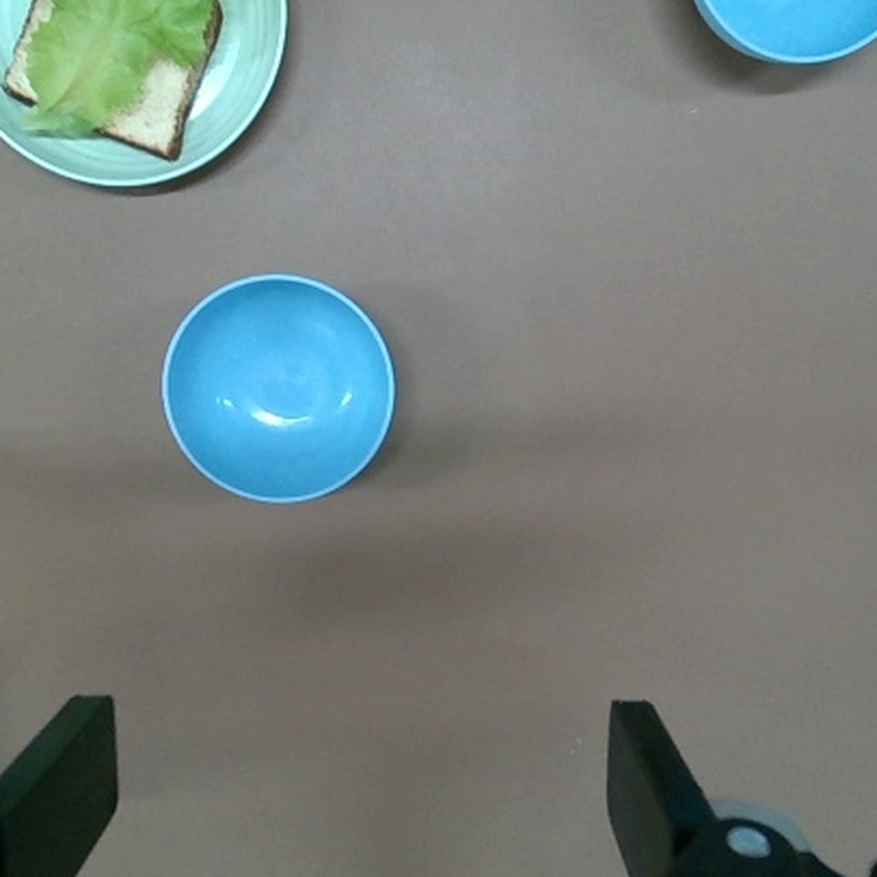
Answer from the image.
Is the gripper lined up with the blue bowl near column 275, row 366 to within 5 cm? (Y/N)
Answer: N.
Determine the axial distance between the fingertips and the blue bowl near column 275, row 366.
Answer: Roughly 36.4 cm.
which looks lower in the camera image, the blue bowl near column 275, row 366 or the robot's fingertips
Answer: The robot's fingertips.
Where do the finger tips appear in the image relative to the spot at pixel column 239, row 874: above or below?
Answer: Above.
